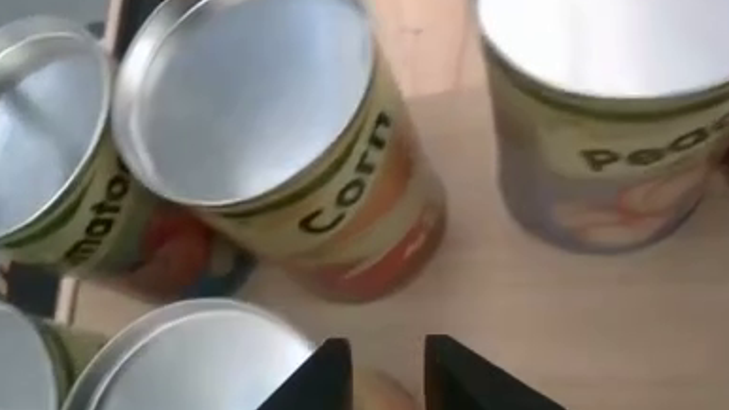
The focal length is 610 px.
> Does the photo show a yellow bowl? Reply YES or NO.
NO
